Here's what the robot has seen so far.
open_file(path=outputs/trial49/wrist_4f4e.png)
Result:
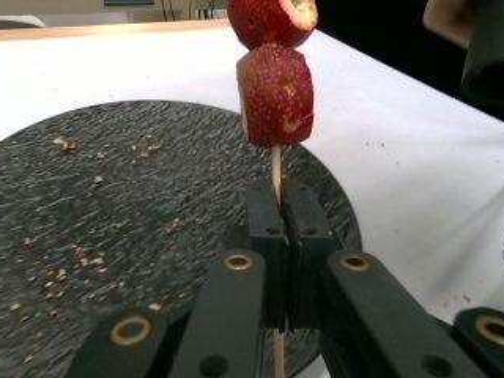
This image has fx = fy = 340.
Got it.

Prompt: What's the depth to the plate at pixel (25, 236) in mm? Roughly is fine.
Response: In this image, the depth of the plate at pixel (25, 236) is roughly 157 mm.

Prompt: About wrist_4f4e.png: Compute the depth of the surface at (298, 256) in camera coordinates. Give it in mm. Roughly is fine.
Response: The range from the camera to the surface at (298, 256) is 79 mm.

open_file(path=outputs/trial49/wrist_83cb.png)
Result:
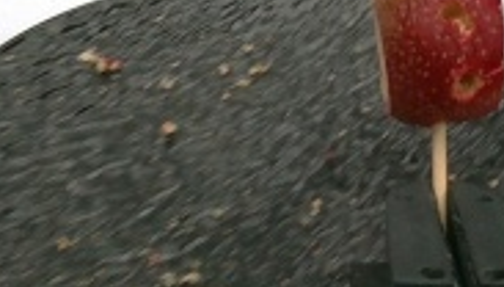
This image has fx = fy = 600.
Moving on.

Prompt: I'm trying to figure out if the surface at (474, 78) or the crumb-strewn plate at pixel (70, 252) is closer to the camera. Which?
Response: In the depth comparison of the surface at (474, 78) and the crumb-strewn plate at pixel (70, 252), the closer one is the surface at (474, 78).

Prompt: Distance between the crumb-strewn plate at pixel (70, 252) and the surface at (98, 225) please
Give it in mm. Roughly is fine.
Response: The distance of the crumb-strewn plate at pixel (70, 252) from the surface at (98, 225) is about 11 mm.

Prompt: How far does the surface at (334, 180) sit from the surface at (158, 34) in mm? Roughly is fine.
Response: The estimated distance from the surface at (334, 180) to the surface at (158, 34) is 87 mm.

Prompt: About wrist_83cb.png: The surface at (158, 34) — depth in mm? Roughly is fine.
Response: From where the picture was taken, the surface at (158, 34) is about 233 mm away.

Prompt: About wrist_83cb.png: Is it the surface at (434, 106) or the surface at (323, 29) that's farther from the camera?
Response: Measured from the camera, the farther of the surface at (434, 106) and the surface at (323, 29) is the surface at (323, 29).

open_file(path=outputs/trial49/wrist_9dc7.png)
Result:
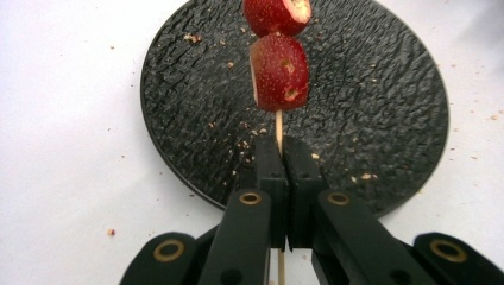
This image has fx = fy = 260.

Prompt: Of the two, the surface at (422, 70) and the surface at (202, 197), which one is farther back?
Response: Given the surface at (422, 70) and the surface at (202, 197), the farther one from the lens is the surface at (422, 70).

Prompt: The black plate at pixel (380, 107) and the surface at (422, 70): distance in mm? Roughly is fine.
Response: A straight line from the black plate at pixel (380, 107) to the surface at (422, 70) would be 44 mm long.

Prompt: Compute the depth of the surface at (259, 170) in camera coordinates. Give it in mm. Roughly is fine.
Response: Judging by eye, the surface at (259, 170) is 83 mm from the camera.

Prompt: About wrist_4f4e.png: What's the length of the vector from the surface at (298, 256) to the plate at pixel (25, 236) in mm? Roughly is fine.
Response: The 3D distance between the surface at (298, 256) and the plate at pixel (25, 236) comes to 142 mm.

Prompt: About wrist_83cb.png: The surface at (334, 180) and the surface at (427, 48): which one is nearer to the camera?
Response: Comparing the surface at (334, 180) and the surface at (427, 48), the smaller distance from the camera belongs to the surface at (427, 48).

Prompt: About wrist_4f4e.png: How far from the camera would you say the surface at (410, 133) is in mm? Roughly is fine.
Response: The camera is separated from the surface at (410, 133) by 338 mm.

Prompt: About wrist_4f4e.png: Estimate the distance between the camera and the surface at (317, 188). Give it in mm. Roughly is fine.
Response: The camera sees the surface at (317, 188) at a depth of 217 mm.

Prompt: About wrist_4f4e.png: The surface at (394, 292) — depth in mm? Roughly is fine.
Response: The camera sees the surface at (394, 292) at a depth of 63 mm.

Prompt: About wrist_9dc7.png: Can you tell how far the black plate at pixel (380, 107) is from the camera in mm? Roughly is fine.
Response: The camera sees the black plate at pixel (380, 107) at a depth of 183 mm.

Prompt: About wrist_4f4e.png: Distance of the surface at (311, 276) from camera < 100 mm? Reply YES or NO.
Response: YES.

